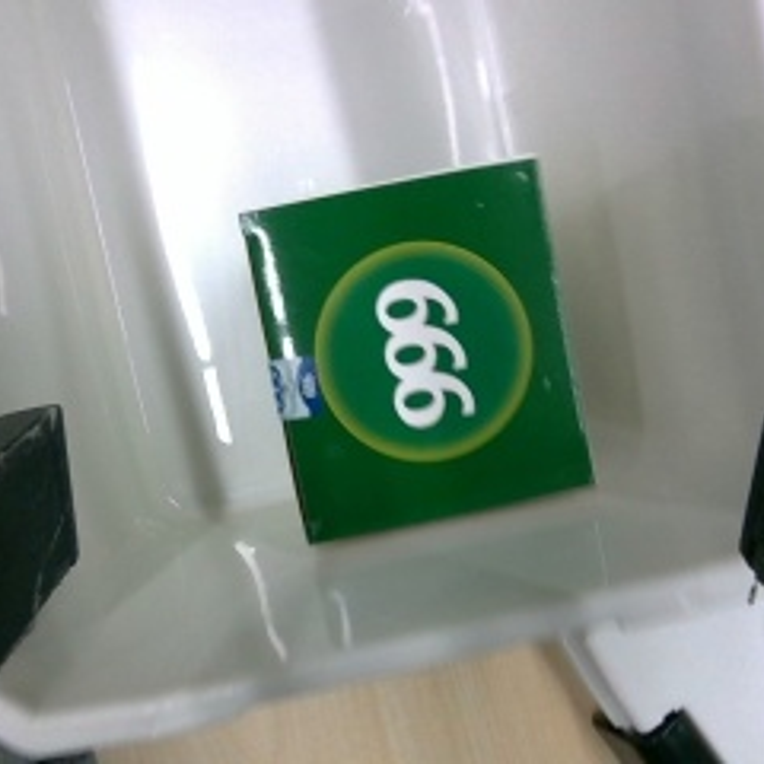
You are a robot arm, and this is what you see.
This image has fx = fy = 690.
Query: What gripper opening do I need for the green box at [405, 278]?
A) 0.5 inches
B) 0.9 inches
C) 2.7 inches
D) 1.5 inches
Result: C
